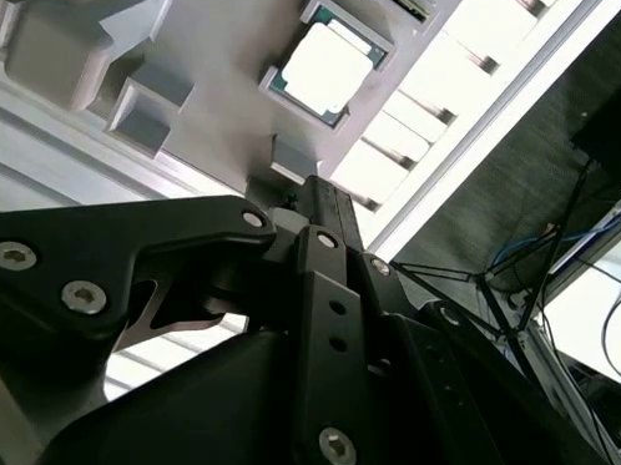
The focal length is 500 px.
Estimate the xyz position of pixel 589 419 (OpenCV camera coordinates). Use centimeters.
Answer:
(59.3, 39.9, 106.9)

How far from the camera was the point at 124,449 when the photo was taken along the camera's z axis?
5.6cm

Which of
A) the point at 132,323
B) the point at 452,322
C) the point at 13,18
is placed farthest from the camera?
the point at 13,18

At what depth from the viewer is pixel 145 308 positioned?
96 millimetres

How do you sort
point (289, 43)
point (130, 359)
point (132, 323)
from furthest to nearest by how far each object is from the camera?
point (130, 359)
point (289, 43)
point (132, 323)

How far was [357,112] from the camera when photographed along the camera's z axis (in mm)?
321

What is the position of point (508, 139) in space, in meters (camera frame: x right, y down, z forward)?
(0.485, -0.230, 1.241)

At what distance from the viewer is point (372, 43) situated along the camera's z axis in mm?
287

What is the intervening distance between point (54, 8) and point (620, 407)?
2.01m

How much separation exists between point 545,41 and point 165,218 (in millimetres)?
296

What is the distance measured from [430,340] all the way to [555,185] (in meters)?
1.37

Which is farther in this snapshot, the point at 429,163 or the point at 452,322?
the point at 429,163

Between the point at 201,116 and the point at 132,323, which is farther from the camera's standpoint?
the point at 201,116

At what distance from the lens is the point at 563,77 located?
1.16 m

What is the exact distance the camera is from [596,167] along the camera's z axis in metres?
1.26

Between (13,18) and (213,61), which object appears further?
(213,61)

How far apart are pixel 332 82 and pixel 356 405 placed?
0.818 feet

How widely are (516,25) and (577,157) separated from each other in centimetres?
111.0

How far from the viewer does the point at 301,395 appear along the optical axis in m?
0.07

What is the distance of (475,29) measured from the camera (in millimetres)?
303

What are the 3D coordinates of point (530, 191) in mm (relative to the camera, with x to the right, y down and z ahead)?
(575, -108, 1320)

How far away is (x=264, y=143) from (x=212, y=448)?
0.28 meters

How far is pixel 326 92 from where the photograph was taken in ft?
0.98
